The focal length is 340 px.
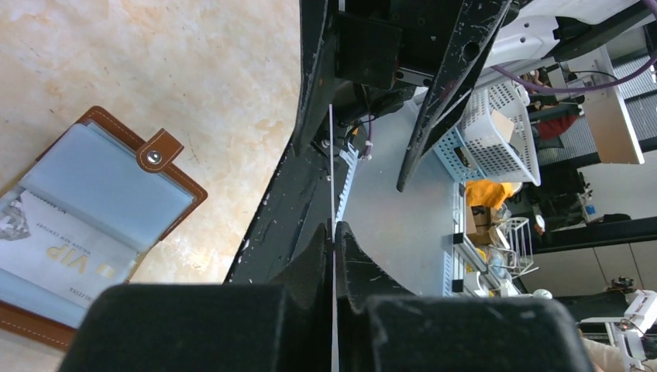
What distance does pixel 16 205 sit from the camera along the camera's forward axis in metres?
0.22

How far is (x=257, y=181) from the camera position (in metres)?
0.40

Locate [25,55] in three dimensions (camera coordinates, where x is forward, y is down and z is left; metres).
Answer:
(0.254, -0.100, 0.237)

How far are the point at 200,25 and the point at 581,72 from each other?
3.104ft

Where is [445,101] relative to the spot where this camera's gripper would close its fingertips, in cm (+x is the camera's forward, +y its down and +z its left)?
(2.7, -6.4, -5.9)

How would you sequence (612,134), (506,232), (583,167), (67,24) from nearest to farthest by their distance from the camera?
(67,24)
(612,134)
(506,232)
(583,167)

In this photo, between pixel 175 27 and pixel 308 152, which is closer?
pixel 175 27

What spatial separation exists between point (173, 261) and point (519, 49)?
0.48 metres

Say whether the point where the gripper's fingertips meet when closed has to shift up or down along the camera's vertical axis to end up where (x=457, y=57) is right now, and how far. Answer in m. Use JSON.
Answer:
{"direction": "up", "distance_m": 0.085}

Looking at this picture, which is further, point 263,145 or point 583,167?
point 583,167

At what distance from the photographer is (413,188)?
72.6 centimetres

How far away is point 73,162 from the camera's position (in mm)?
232

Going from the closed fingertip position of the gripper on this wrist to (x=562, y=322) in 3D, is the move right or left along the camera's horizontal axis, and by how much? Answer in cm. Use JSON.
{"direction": "right", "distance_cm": 2.2}

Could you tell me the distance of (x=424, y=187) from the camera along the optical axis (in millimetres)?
772

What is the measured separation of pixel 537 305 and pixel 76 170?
0.29m

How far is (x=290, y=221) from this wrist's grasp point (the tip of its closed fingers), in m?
0.28

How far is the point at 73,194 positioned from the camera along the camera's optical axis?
0.783 ft

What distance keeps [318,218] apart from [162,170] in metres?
0.25

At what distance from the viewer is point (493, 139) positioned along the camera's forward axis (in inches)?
30.25

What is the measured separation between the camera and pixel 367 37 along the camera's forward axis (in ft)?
0.69

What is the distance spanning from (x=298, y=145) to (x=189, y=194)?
0.403 feet

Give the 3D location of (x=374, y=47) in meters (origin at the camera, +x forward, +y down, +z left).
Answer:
(0.214, -0.089, -0.026)

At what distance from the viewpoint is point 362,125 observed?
619 millimetres

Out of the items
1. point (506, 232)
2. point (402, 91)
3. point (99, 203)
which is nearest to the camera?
point (99, 203)

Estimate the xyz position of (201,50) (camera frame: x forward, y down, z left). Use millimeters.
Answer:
(384, -156, 154)

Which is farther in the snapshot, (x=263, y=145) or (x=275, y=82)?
(x=275, y=82)

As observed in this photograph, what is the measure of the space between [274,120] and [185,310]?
43.6 cm
